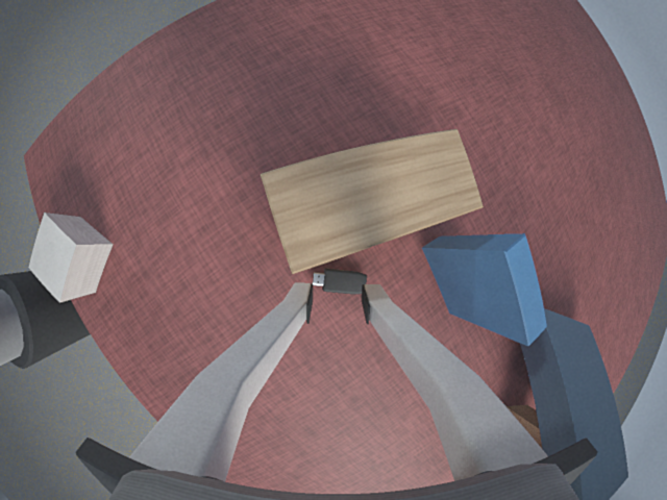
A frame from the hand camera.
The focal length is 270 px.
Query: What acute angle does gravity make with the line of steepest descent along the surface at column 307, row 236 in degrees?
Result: 90
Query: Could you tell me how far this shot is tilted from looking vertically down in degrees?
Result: 10
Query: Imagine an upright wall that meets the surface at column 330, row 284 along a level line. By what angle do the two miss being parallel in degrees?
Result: 88
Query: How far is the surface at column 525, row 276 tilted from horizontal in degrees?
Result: 0
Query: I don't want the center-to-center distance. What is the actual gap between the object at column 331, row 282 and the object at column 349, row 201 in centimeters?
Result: 1.1
